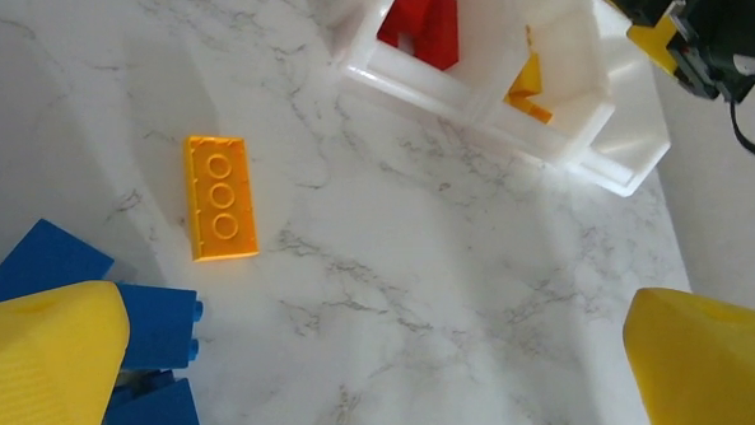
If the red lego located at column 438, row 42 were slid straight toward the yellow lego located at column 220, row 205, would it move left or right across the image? left
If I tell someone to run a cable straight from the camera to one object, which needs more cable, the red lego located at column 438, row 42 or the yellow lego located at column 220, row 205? the red lego
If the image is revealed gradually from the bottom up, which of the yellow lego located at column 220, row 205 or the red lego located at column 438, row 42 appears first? the yellow lego
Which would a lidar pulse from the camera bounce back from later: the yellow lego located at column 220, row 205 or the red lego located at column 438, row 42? the red lego
